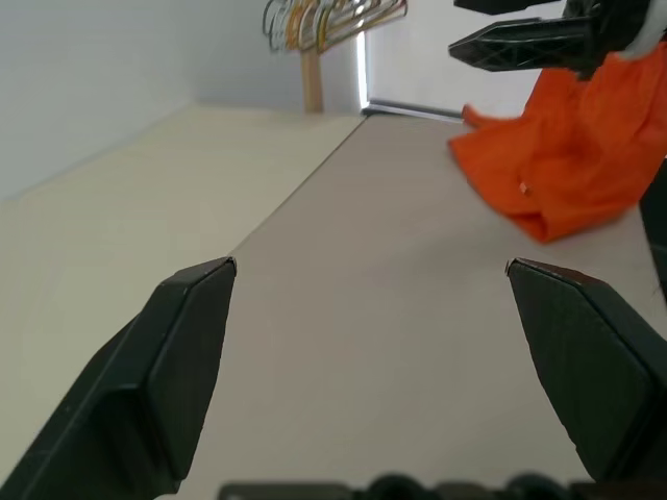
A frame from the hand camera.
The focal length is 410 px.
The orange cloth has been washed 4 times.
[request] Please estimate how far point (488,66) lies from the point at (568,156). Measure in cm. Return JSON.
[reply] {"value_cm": 30.6}
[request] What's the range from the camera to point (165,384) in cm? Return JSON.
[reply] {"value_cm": 6.3}
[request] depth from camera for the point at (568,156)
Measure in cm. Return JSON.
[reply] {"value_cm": 49.3}
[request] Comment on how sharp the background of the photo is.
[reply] Slightly blurry
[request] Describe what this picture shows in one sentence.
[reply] A wrist camera looks between two dark gripper fingers over a pale tabletop, with a bunch of hangers in the background and another gripper near a crumpled orange cloth.
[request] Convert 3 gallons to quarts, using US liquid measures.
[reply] 3 US gallons equal 12 quarts.
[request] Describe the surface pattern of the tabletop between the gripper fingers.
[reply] Plain, with no pattern
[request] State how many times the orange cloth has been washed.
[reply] The orange cloth has been washed 4 times.
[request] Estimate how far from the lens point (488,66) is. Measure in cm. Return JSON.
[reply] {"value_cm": 25.3}
